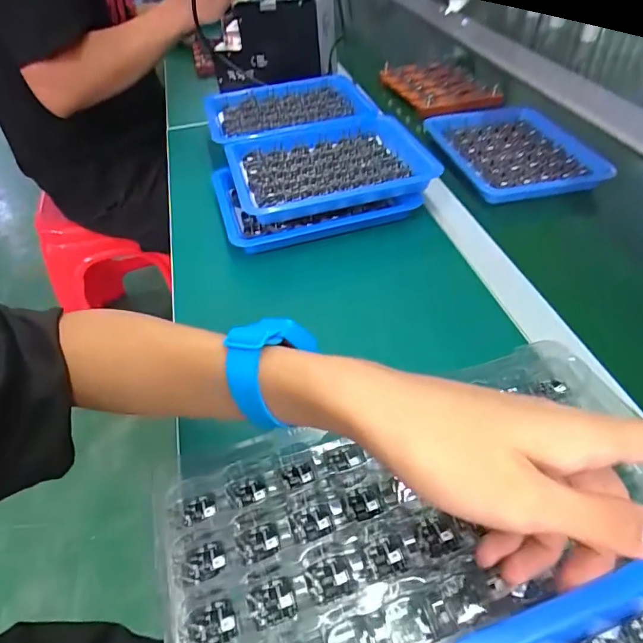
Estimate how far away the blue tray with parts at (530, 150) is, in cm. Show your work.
Edges: (423, 122), (616, 173)
Physical size ≈ 26.6 cm
Size in the image = sqrt((616 - 423)^2 + (173 - 122)^2) = 200 px
Focal length ≈ 460 px
Distance from the camera = focal length * physical size / size in the image = 460 * 26.6 / 200 = 61.2 cm
